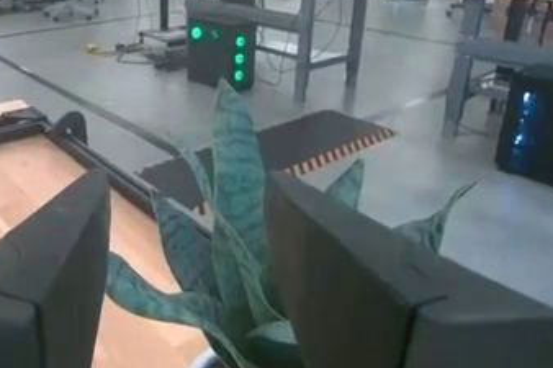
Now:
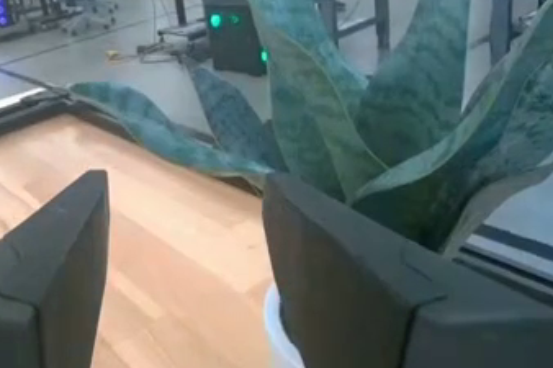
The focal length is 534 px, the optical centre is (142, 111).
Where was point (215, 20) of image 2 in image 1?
[196, 32]
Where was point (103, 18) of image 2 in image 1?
[87, 9]
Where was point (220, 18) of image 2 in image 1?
[200, 31]
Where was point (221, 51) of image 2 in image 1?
[197, 64]
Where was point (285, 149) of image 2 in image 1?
[216, 274]
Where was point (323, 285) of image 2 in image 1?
on the gripper
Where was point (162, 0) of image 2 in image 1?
out of view
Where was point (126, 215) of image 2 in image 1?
hidden
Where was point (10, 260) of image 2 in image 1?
on the gripper
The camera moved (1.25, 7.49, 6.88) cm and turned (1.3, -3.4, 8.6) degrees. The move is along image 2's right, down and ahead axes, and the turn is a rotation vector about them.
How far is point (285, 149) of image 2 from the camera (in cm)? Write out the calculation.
In image 1: (216, 274)
Lens distortion: small
With the camera's turn undone = (216, 274) rotated by (-1.3, 3.4, -8.6) degrees = (274, 274)
Parallax in y = 274 - 149 = 125 px
Pixels from centre = 274 - 111 = 163 px
Depth = (focal length * move down - pixels from centre * move ahead) / parallax = (534 * 7.49 - 163 * 6.88) / 125 = (3999.66 - 1121.44) / 125 = 2878.22 / 125 = 23.0 cm
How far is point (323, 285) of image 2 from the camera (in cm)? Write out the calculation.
In image 1: it moves with the camera, so can't triangulate
Depth ~ 8.0 cm
